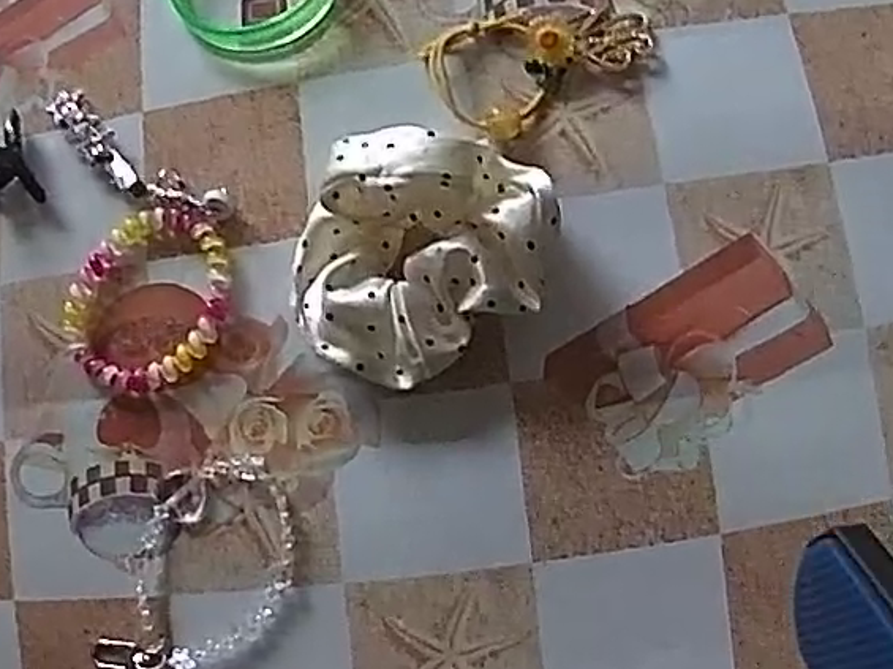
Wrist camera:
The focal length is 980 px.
<question>What's the actual width across the cream polka-dot scrunchie @ (427, 233)? Use centimetres.</question>
<answer>8.6 cm</answer>
<question>What depth would a depth sensor at the camera report for the cream polka-dot scrunchie @ (427, 233)? Use centimetres.</question>
<answer>33.2 cm</answer>
